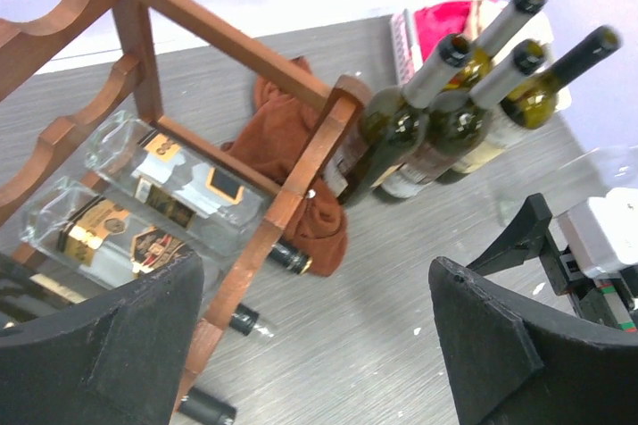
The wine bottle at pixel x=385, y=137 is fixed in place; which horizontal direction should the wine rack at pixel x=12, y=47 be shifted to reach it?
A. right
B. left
A
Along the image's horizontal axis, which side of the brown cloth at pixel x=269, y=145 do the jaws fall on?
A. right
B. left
A
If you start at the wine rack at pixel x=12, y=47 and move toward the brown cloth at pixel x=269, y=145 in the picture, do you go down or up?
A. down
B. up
A
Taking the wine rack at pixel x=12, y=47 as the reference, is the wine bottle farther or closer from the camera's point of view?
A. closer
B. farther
B
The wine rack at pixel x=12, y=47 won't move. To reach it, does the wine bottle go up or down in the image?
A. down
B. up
B
